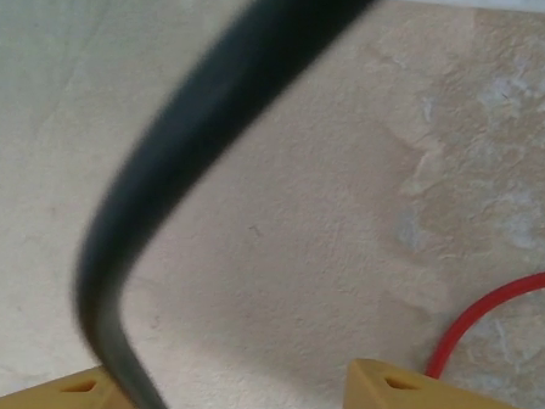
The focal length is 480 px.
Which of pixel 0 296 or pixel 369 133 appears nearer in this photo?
pixel 369 133

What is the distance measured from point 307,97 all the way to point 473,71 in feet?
0.137

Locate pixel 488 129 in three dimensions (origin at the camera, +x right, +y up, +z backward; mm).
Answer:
(52, 18, -119)

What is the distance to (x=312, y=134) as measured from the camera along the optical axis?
13.1cm

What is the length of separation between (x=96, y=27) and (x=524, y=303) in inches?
5.82

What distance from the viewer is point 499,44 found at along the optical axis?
0.396 feet

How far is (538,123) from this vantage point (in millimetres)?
117

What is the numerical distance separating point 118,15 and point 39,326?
105 mm

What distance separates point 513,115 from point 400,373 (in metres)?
0.070

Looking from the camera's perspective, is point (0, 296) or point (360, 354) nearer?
point (360, 354)

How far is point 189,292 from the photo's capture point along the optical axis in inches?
5.37

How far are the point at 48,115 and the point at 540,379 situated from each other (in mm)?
160

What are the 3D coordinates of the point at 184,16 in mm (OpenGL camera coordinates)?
(-27, 58, -146)

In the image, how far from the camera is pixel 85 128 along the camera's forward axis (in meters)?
0.153

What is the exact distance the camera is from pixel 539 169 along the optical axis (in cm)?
11.6

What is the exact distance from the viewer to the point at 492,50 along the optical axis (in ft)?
0.397

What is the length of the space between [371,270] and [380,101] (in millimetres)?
44

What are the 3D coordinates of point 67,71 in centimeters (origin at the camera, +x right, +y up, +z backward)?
(-6.9, 4.5, -15.7)

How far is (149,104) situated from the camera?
0.481 ft

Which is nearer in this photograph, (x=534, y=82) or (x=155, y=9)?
(x=534, y=82)

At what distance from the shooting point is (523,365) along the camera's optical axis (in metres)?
0.112
